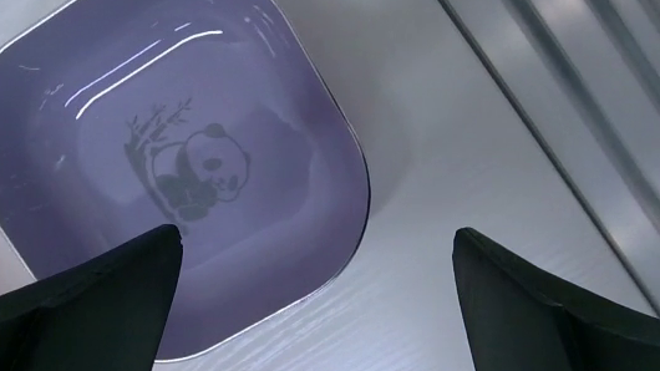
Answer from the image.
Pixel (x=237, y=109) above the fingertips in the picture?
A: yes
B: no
A: yes
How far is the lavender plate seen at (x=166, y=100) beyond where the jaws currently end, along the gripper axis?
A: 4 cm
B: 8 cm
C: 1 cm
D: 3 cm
B: 8 cm
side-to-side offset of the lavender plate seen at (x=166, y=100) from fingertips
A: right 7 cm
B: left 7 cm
B: left 7 cm
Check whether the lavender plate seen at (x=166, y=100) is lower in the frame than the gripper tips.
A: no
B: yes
A: no
